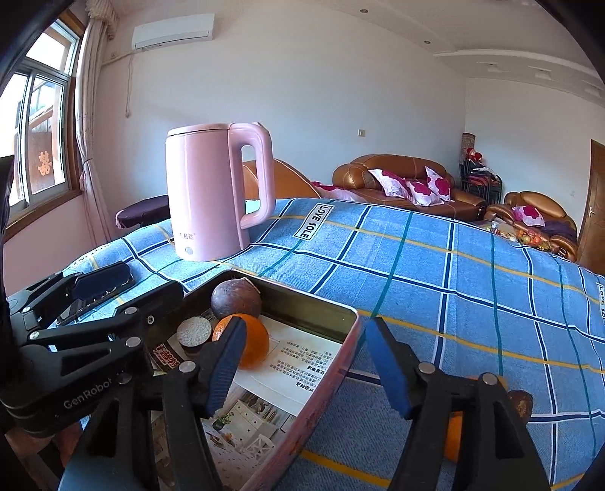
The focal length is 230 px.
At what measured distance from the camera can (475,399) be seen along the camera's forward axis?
0.054 metres

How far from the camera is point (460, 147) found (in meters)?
3.164

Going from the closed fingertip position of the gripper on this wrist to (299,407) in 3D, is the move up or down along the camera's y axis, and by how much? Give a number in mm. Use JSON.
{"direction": "down", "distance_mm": 71}

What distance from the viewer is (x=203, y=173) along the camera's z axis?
0.976 ft

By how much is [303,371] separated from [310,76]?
2642 mm

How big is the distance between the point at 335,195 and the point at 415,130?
2.343 metres

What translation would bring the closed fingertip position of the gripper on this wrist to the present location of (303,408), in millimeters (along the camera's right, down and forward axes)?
(-2, 43, -23)

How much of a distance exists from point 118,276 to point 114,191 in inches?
82.88

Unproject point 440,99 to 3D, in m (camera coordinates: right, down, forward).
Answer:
(2.171, -2.575, 2.586)

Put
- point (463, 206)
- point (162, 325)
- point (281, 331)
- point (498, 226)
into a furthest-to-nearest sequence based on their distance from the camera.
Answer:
point (463, 206) → point (498, 226) → point (281, 331) → point (162, 325)

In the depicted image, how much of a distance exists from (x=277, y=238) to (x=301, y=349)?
0.761ft

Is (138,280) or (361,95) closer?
(138,280)

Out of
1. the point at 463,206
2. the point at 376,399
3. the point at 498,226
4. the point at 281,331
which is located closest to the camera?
the point at 376,399

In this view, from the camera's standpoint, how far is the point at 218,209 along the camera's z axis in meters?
0.328

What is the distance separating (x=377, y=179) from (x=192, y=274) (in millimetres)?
2207

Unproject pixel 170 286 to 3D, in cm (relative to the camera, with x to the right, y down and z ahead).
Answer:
(-8.6, 1.7, 13.0)

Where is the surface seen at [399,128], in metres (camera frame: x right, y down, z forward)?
(1.259, -1.750, 2.556)

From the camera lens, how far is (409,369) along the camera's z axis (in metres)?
0.074

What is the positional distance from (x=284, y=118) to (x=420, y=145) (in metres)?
2.055

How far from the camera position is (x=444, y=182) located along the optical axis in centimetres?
252.4

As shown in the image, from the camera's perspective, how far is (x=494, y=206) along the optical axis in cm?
231.6

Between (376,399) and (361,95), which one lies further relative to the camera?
(361,95)

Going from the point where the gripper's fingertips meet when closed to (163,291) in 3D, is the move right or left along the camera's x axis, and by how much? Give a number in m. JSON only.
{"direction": "left", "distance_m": 0.089}

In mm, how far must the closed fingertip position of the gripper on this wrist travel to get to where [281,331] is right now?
97

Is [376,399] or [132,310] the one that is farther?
[376,399]

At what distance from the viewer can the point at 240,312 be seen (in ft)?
0.630

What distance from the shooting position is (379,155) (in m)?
2.431
